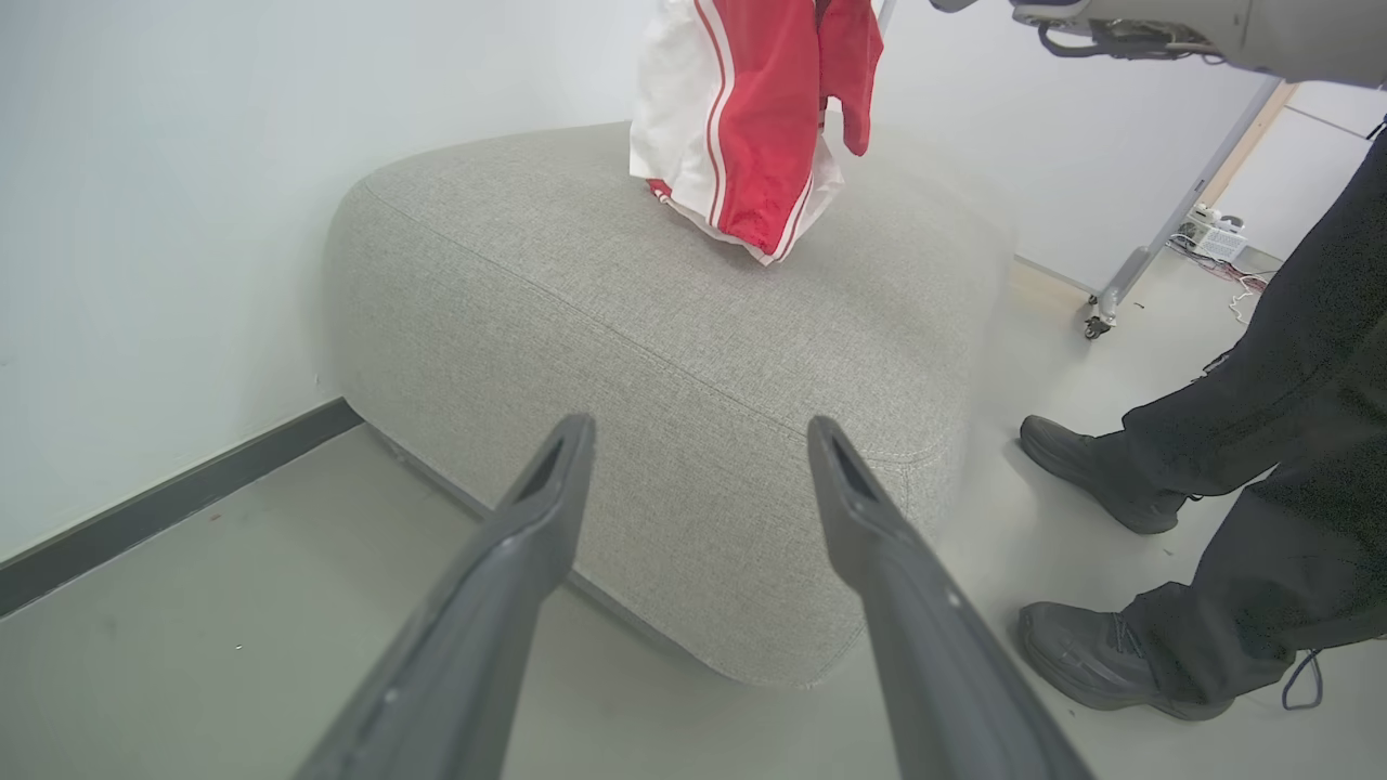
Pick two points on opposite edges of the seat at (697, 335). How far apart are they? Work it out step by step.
Physical span ≈ 51.9 cm
Edge pixels: (401, 160), (957, 488)
Span in the image = √((957 − 401)² + (488 − 160)²) = 646 px
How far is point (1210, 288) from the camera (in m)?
2.400
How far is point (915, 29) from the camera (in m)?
1.343
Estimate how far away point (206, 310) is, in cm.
43.2
